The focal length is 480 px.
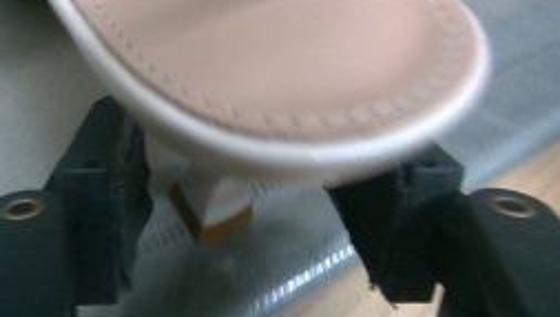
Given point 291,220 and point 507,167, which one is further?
point 507,167

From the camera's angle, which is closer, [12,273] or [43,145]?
[12,273]

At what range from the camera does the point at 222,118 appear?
0.060 meters

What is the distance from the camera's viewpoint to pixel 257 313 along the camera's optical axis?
0.113 meters

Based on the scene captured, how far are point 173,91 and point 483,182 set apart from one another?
11.3 cm

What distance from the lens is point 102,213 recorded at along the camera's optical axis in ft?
0.246

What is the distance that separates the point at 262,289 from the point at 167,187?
34mm

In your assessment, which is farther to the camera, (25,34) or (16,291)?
(25,34)

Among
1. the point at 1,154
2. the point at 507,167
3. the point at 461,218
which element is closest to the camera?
the point at 461,218

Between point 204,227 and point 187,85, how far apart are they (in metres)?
0.054

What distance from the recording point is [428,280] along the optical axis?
9.1 centimetres

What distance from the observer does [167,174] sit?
0.121 meters

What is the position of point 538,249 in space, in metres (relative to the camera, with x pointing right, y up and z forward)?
(0.034, -0.012, 0.071)

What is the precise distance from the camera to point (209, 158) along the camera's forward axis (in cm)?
6.2

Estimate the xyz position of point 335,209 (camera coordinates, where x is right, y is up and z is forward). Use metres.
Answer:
(0.014, -0.013, 0.128)

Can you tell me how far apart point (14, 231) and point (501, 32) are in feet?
0.557

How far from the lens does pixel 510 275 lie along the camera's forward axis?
6.5 cm

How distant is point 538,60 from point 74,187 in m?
0.160

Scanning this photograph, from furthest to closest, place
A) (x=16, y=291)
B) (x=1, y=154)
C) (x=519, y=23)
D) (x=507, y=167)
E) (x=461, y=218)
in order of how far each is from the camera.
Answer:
(x=519, y=23) > (x=507, y=167) > (x=1, y=154) > (x=461, y=218) > (x=16, y=291)

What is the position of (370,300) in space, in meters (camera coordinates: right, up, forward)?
(0.022, -0.035, 0.124)

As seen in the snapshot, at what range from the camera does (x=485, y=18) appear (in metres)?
0.180

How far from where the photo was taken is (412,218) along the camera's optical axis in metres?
0.086

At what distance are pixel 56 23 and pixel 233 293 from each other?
9.2cm
